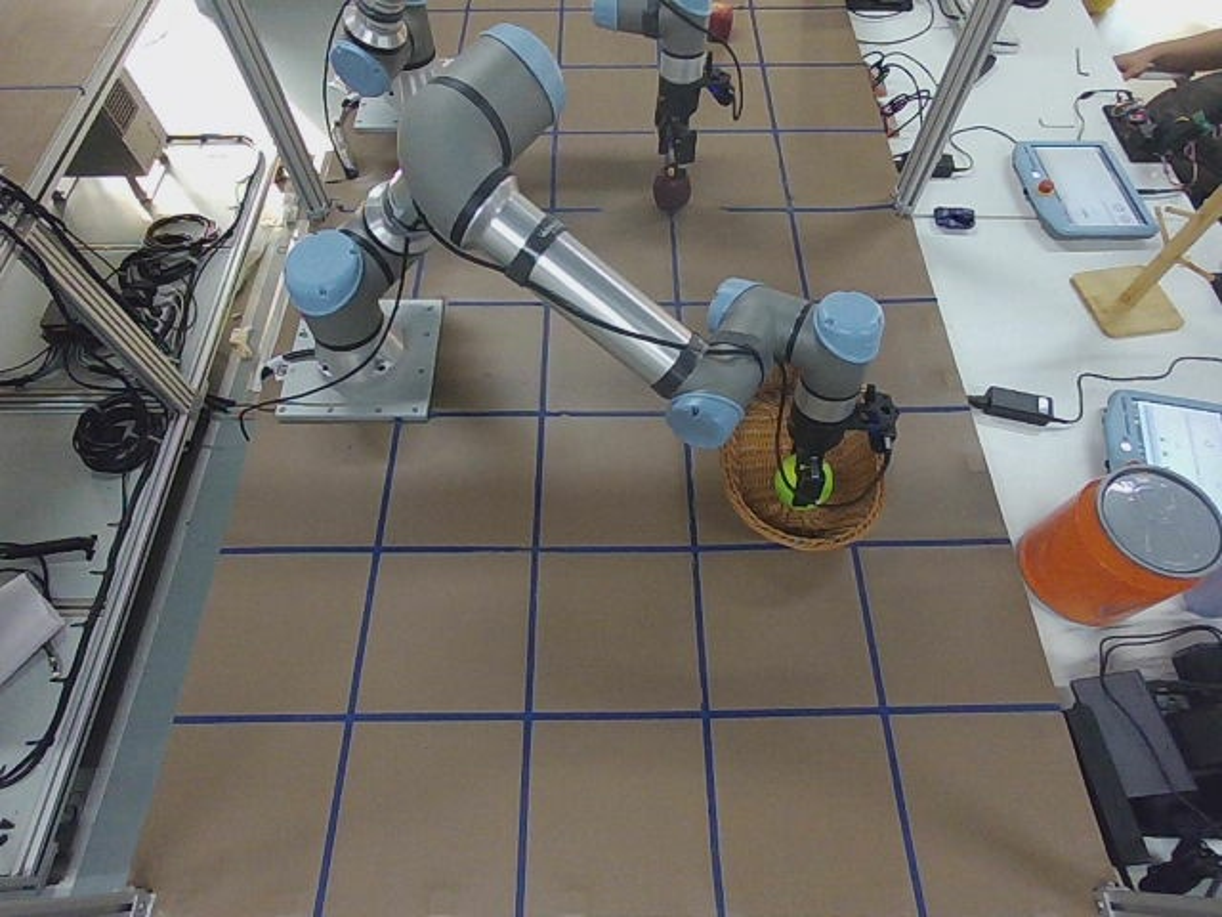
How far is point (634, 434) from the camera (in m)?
1.163
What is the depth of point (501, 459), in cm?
114.4
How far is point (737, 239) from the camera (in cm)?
138.5
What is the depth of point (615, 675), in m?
0.975
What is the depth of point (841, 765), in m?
0.914
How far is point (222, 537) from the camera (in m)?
1.073
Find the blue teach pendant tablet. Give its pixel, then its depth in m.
(1077, 191), 1.520 m
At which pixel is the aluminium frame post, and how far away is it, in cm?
(980, 41), 109.8 cm
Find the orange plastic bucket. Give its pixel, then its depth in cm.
(1121, 543), 92.0 cm
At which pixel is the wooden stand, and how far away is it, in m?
(1125, 302), 1.371 m
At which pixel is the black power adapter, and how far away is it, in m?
(1005, 404), 1.254 m
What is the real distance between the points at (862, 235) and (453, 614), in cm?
104.3
